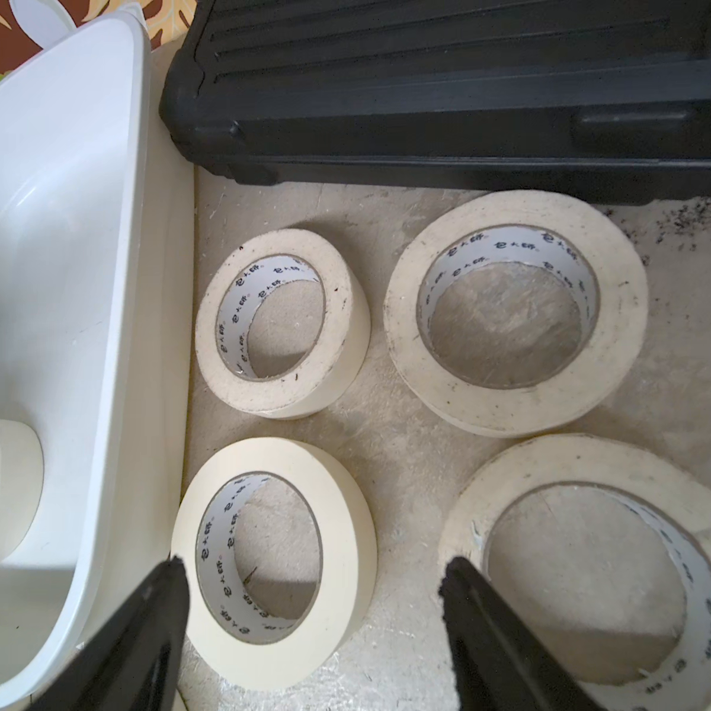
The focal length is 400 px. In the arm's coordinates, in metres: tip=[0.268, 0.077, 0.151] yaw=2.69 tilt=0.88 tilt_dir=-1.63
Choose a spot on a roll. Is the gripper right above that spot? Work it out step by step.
Roll: at (262, 650)
Where the gripper would land: (422, 538)
Gap right in the picture ≈ -0.077 m
Gap up in the picture ≈ -0.050 m
Picture right, in the arm's axes = (cos(yaw), sin(yaw)) = (cos(2.69), sin(2.69)) = (-0.900, 0.436)
Picture up, in the arm's axes = (-sin(yaw), cos(yaw)) = (-0.436, -0.900)
Move = gap right · picture right + gap up · picture up = -0.077 · (-0.900, 0.436) + (-0.050) · (-0.436, -0.900) = (0.091, 0.011) m
Goal = tip + move = (0.268, 0.077) + (0.091, 0.011) = (0.359, 0.088) m
Distance to move = √(0.091² + 0.011²) = 0.092 m
Lined up (within 0.02 m)? 0.092 ≥ 0.02, so no
